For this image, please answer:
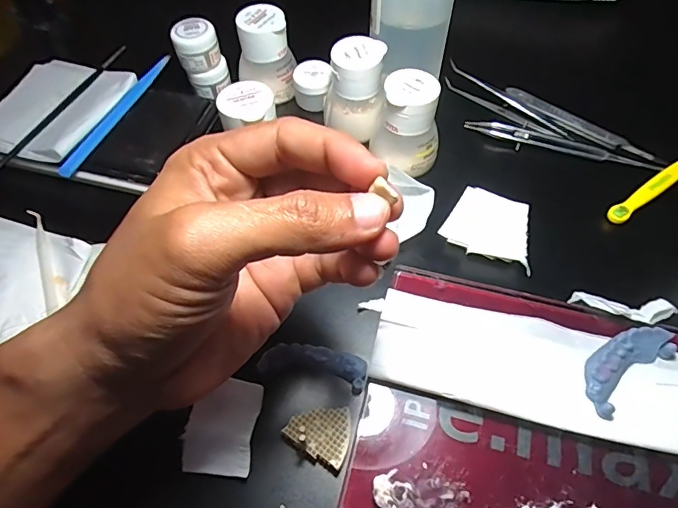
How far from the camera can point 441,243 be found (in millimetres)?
318

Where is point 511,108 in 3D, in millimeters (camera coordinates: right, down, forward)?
(138, -116, 374)

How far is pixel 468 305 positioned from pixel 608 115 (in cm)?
33.9

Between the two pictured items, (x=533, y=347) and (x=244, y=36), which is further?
(x=244, y=36)

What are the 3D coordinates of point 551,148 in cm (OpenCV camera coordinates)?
(16.1, -8.0, 35.4)

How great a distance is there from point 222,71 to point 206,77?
0.014 metres

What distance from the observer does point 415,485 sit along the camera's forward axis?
8.91 inches

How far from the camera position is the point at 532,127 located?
0.359 m

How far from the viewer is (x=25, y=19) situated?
44.8 cm

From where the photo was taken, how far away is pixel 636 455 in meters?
0.237

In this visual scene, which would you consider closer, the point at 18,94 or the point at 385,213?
the point at 385,213

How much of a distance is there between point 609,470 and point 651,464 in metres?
0.022

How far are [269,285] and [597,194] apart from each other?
262 millimetres

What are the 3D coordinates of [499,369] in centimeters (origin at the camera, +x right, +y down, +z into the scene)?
(8.9, 6.3, 25.7)

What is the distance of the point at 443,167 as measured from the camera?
353 mm

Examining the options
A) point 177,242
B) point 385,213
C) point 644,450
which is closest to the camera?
point 177,242

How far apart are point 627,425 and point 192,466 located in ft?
0.732

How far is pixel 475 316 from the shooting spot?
27.3 cm

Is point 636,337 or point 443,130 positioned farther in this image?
point 443,130

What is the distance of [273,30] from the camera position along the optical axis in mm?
343

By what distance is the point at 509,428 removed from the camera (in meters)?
0.247

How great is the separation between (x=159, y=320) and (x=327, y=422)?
0.132 m

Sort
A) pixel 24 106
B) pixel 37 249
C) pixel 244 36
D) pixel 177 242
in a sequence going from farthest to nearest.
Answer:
pixel 24 106 > pixel 244 36 > pixel 37 249 > pixel 177 242
